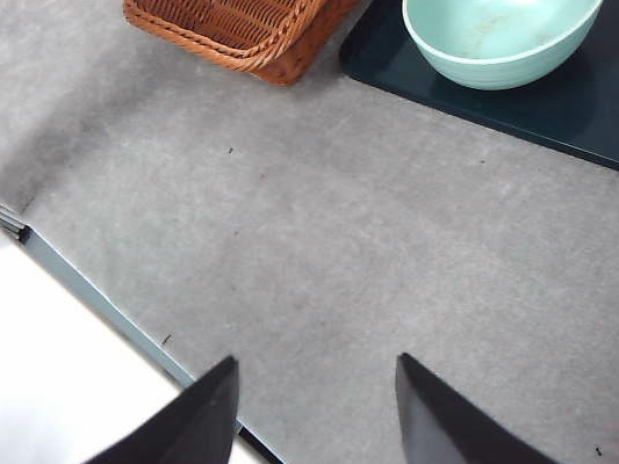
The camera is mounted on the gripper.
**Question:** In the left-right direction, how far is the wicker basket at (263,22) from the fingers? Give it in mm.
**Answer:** My estimate is 45 mm to the left.

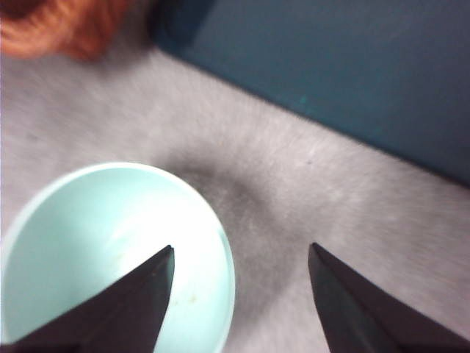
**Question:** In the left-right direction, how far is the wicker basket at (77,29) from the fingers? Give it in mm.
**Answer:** My estimate is 99 mm to the left.

